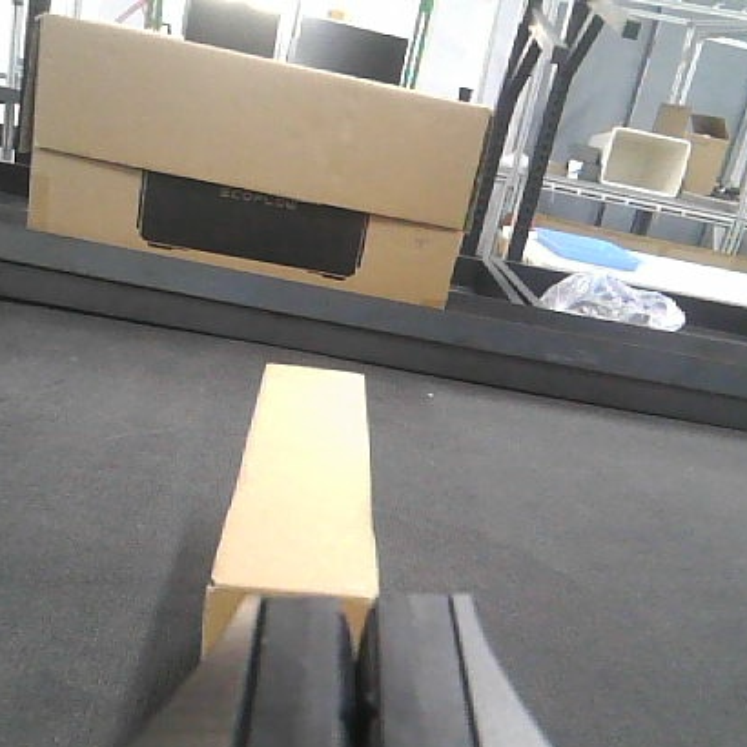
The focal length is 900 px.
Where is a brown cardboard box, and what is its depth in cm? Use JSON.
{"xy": [175, 146], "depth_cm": 95.2}
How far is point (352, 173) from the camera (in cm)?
97.4
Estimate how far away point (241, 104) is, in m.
0.940
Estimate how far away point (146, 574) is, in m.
0.549
